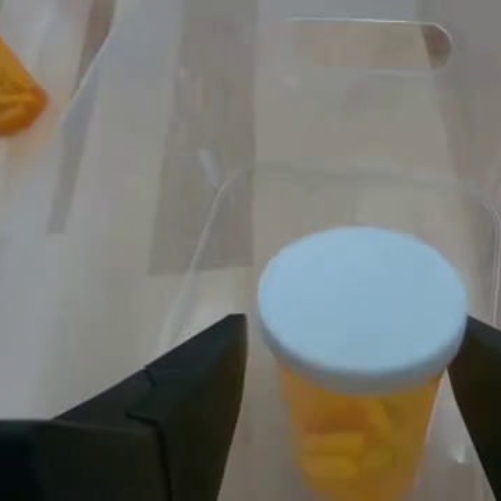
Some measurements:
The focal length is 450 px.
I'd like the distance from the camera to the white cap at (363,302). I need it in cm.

The depth is 9.2 centimeters.

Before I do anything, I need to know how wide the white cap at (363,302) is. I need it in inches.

Around 1.6 inches across.

